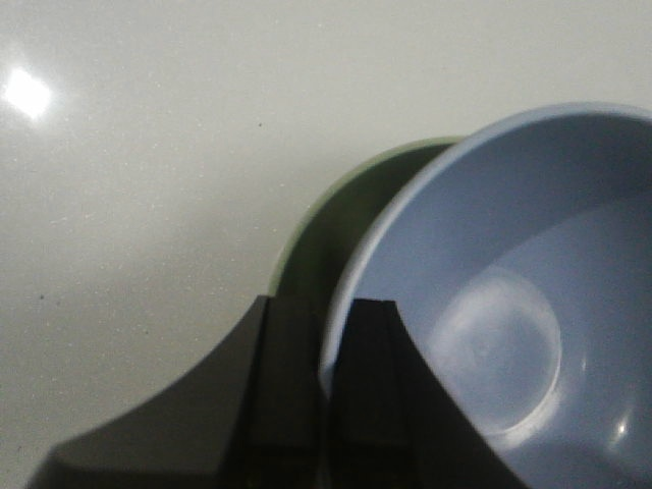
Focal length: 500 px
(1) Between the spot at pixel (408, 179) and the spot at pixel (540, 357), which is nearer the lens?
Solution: the spot at pixel (540, 357)
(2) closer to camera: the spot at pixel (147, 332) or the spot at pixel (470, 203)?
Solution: the spot at pixel (470, 203)
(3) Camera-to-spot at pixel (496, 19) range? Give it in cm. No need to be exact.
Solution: around 24 centimetres
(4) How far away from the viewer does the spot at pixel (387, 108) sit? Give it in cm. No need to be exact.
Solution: around 22 centimetres
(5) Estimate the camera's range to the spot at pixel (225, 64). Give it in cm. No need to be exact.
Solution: around 22 centimetres
